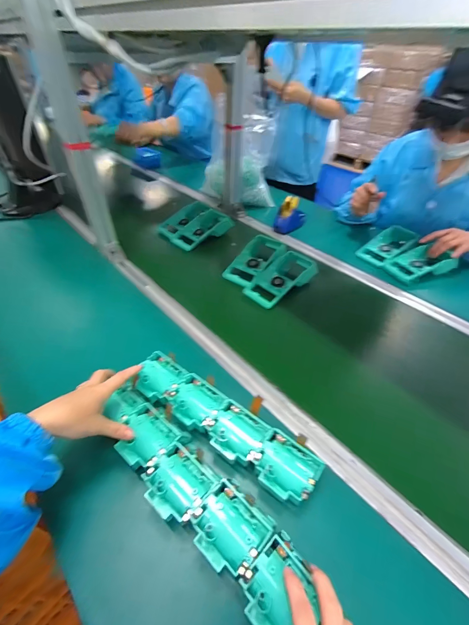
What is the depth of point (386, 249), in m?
0.780
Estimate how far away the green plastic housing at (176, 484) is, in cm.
34.5
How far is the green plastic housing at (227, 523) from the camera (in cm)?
31.8
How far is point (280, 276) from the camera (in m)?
0.649
